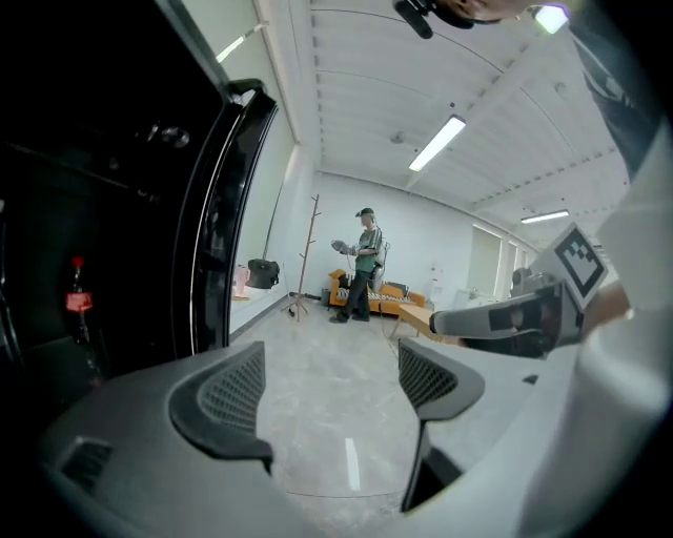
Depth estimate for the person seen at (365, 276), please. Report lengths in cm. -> In this image, the depth of the person seen at (365, 276) is roughly 222.0 cm.
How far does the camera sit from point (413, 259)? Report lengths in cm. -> The depth of point (413, 259) is 323.0 cm.
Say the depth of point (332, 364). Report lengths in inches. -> The depth of point (332, 364) is 46.7 in.
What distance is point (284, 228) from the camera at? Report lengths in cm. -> The distance from the camera to point (284, 228) is 213.9 cm.
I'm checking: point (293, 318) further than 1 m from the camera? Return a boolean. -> true
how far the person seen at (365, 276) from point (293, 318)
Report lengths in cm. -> The direct distance between the person seen at (365, 276) and point (293, 318) works out to 113.4 cm.
